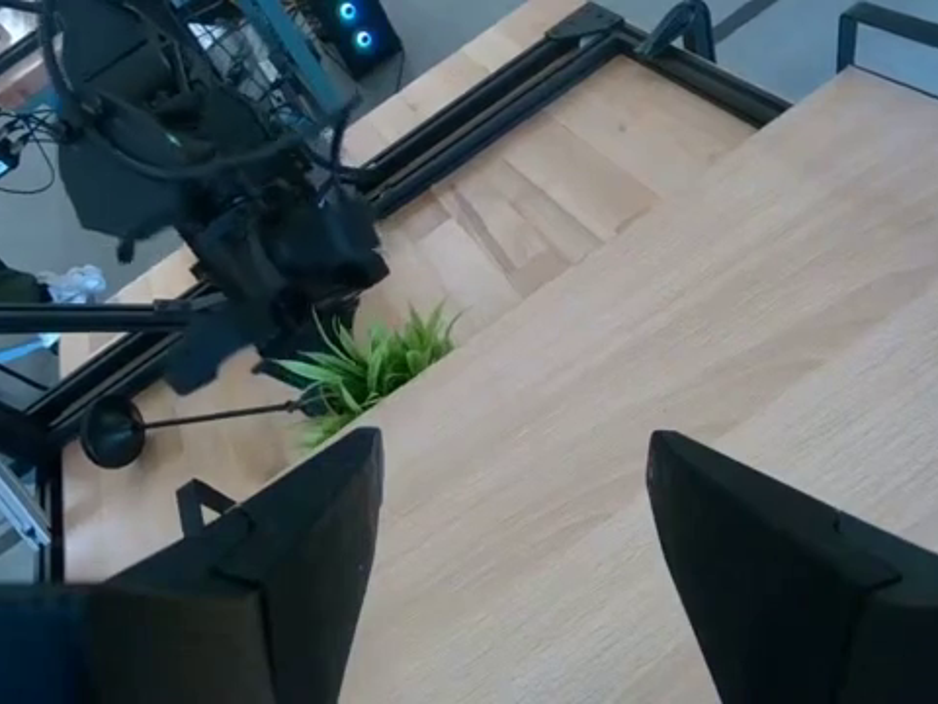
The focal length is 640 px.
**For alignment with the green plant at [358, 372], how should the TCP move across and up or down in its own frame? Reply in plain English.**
To line the gripper up with the green plant at [358, 372] in its own frame, it should move 76 mm left and 97 mm down.

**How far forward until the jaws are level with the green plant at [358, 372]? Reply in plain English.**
The remaining forward travel before the fingers are even with the green plant at [358, 372] is 269 mm.

